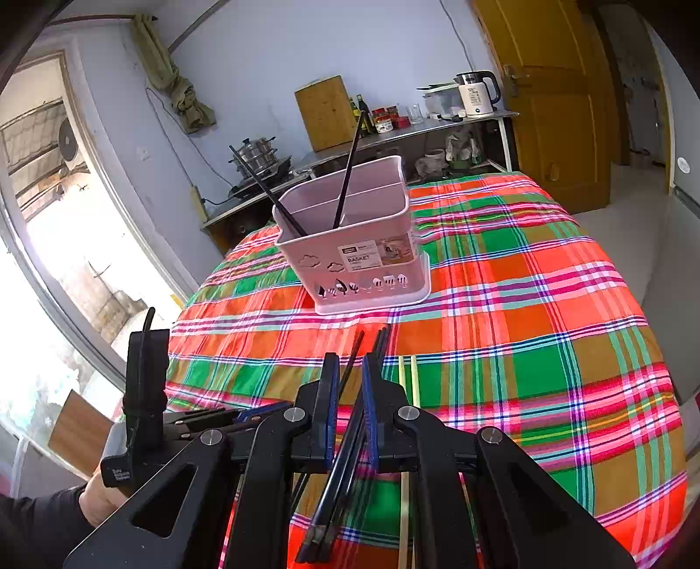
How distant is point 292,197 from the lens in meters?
0.323

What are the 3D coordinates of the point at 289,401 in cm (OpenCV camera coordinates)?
(-5.9, 10.9, 25.4)

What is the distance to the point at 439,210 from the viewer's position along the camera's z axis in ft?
1.342

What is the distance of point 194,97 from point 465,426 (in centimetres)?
211.0

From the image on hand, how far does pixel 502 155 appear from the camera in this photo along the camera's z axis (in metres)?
1.168

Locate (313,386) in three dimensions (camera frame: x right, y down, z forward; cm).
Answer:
(-1.3, 3.4, 9.5)

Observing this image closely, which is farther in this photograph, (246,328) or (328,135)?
(328,135)

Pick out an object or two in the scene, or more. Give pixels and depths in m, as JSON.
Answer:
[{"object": "plaid-covered table", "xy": [547, 315], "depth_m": 0.202}]

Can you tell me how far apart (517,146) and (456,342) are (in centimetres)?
146.3

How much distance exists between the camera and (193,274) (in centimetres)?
133.2

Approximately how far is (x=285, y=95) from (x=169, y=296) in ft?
4.804

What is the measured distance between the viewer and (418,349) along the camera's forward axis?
246mm

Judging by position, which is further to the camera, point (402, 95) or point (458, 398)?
point (402, 95)

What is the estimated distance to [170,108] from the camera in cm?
113.2

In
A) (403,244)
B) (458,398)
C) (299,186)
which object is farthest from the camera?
(299,186)

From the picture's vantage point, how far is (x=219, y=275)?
0.574m

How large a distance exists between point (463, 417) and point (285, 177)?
1394 mm

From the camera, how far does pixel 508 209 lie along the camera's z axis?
335mm
